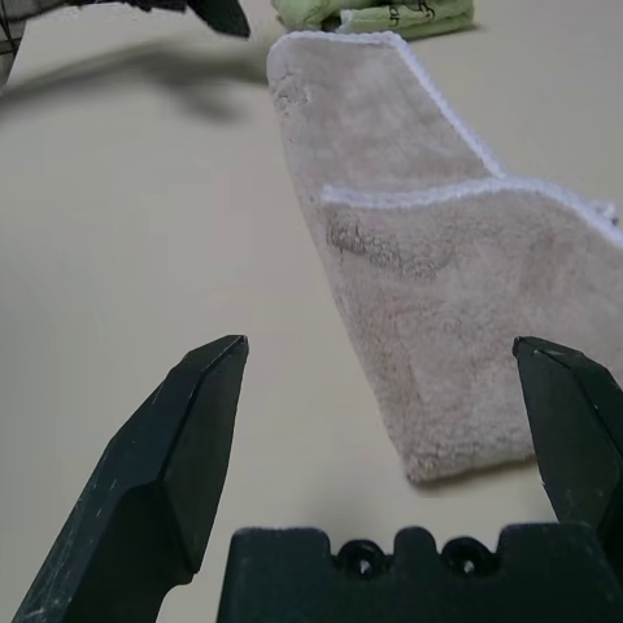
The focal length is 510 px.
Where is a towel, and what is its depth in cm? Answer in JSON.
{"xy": [423, 18], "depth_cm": 46.4}
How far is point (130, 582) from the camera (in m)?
0.074
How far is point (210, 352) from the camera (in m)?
0.112
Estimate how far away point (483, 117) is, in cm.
36.3
